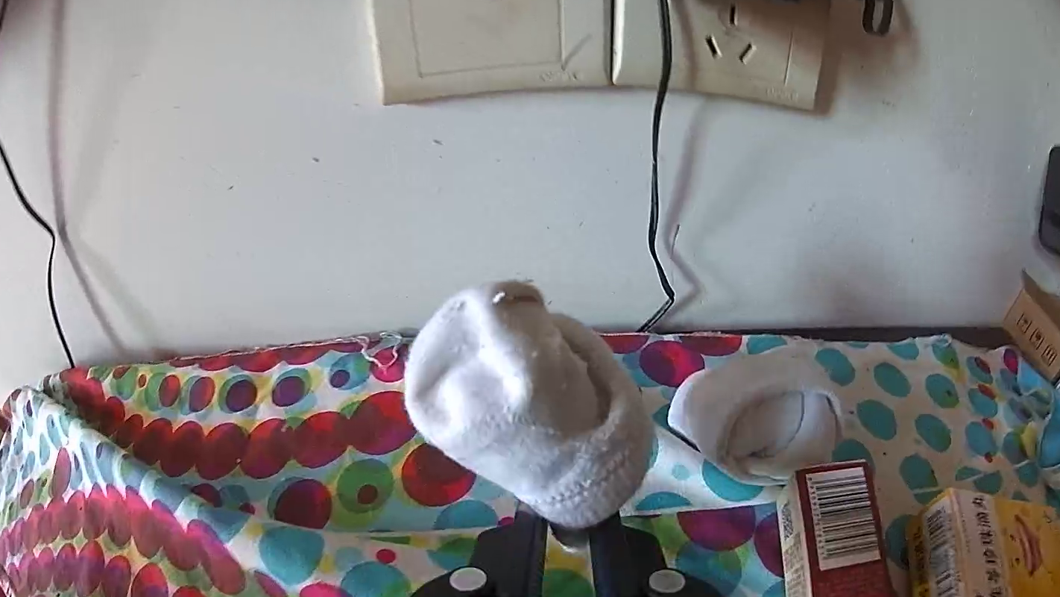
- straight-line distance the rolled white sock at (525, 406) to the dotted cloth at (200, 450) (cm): 20.2
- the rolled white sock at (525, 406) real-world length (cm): 5.7
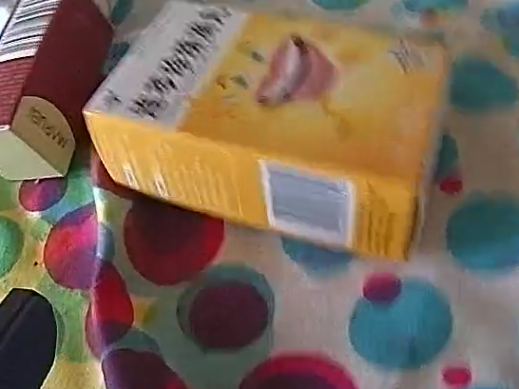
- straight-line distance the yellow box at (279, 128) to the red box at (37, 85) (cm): 8.5
